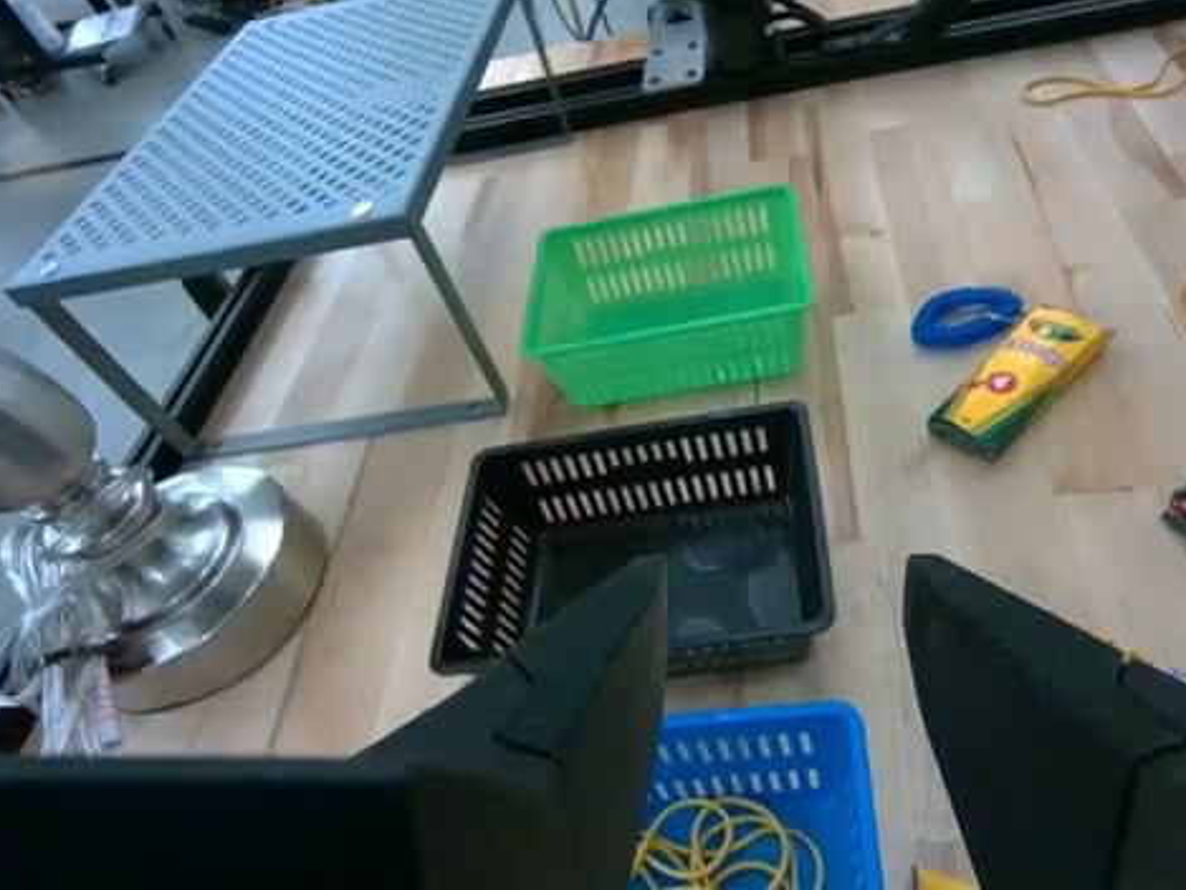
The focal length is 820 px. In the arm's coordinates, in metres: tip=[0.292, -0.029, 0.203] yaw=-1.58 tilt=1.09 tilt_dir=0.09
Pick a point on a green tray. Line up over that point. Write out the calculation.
Green tray: pixel (671, 297)
Spot straight below the gripper: below the picture
Offset right in the picture ≈ -0.080 m
Offset up in the picture ≈ 0.345 m
Picture right, in the arm's axes = (cos(yaw), sin(yaw)) = (cos(-1.58), sin(-1.58)) = (-0.009, -1.000)
Picture up, in the arm's axes = (-sin(yaw), cos(yaw)) = (1.000, -0.009)
Move = offset right × picture right + offset up × picture up = -0.080 × (-0.009, -1.000) + 0.345 × (1.000, -0.009) = (0.346, 0.077) m
Goal = tip + move = (0.292, -0.029) + (0.346, 0.077) = (0.638, 0.048) m
Length of the move = √(0.346² + 0.077²) = 0.354 m
Already lined up (within 0.02 m)? 0.354 ≥ 0.02, so no
